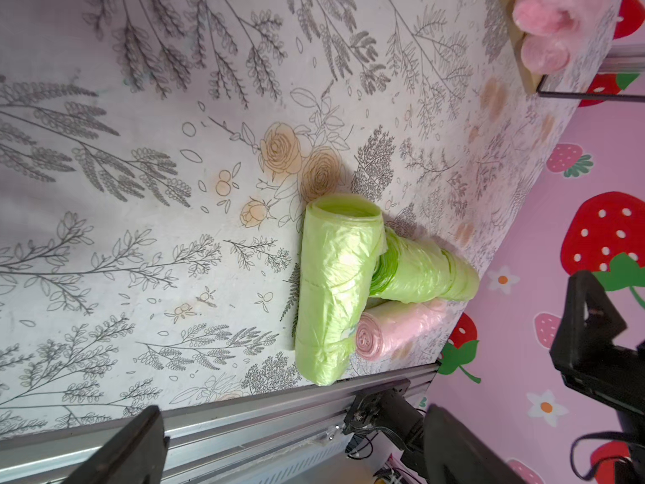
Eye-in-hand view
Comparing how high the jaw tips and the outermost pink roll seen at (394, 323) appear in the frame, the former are lower.
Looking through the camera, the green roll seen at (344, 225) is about 17.3 cm away.
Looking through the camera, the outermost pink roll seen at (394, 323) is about 30.2 cm away.
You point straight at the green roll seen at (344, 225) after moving 2.7 cm to the right and 2.6 cm up.
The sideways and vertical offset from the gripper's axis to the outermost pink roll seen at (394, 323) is 10.2 cm to the right and 10.8 cm down.
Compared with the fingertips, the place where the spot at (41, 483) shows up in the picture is lower.
